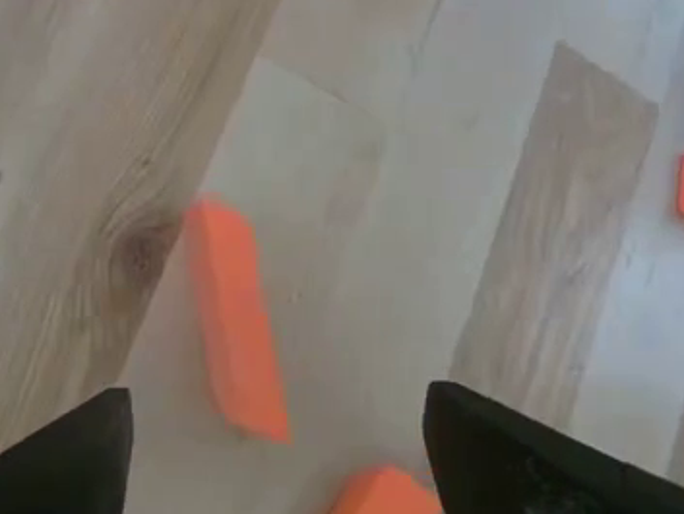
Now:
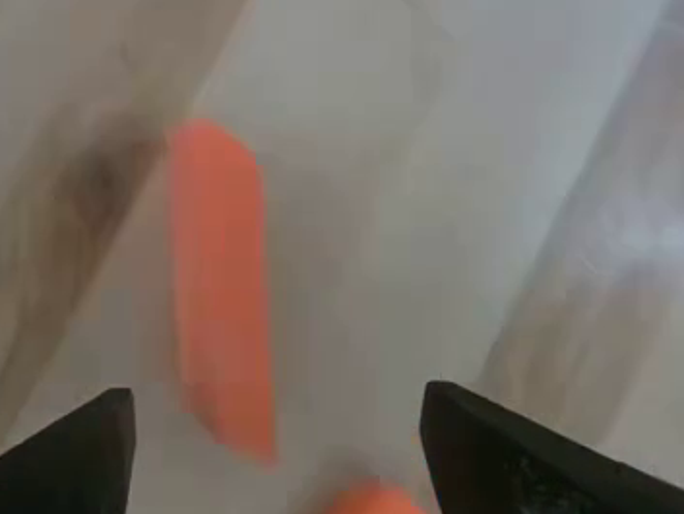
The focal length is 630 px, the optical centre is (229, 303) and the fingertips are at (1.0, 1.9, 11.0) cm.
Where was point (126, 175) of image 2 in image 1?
[158, 248]
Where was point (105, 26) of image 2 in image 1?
[133, 145]
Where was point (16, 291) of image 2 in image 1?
[86, 338]
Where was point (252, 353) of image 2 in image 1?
[262, 361]
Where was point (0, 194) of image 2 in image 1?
[70, 270]
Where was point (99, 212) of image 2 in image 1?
[141, 276]
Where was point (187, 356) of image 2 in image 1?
[215, 371]
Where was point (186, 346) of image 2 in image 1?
[213, 363]
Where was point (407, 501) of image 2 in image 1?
[406, 477]
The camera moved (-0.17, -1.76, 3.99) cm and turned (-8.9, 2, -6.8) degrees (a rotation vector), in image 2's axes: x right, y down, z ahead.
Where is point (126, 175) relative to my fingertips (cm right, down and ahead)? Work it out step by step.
Match in image 1: (158, 248)
Lens distortion: small
Without the rotation = (158, 248) rotated by (8.9, -2, 6.8) degrees = (147, 137)
Parallax in y = 137 - 175 = -38 px
Pixels from centre = 137 - 303 = -166 px
Depth = (focal length * move down - pixels from centre * move ahead) / parallax = (630 * (-1.76) - (-166) * 3.99) / (-38) = (-1108.8 - (-662.34)) / (-38) = -446.46 / (-38) = 11.7 cm
Right of the camera = (x - centre x) * depth / focal length = (126 - 229) * 11.7 / 630 = -1.9 cm
Down from the camera = (y - centre y) * depth / focal length = (175 - 303) * 11.7 / 630 = -2.4 cm
Offset = (right, down, depth) - fingertips = (-1.9, -2.4, 11.7) - (1.0, 1.9, 11.0) = (-2.9, -4.3, 0.7) cm
Is that point where the fingertips would close? no
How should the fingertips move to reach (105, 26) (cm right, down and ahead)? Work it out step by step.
Match in image 1: (133, 145)
Lens distortion: small
Without the rotation = (133, 145) rotated by (8.9, -2, 6.8) degrees = (131, 22)
Parallax in x = 131 - 105 = 26 px
Pixels from centre = 131 - 229 = -98 px
Depth = (focal length * move right - pixels from centre * move ahead) / parallax = (630 * (-0.17) - (-98) * 3.99) / 26 = (-107.1 - (-391.02)) / 26 = 283.92 / 26 = 10.9 cm
Right of the camera = (x - centre x) * depth / focal length = (105 - 229) * 10.9 / 630 = -2.1 cm
Down from the camera = (y - centre y) * depth / focal length = (26 - 303) * 10.9 / 630 = -4.8 cm
Offset = (right, down, depth) - fingertips = (-2.1, -4.8, 10.9) - (1.0, 1.9, 11.0) = (-3.1, -6.7, -0.1) cm
Is that point where the fingertips would close? no
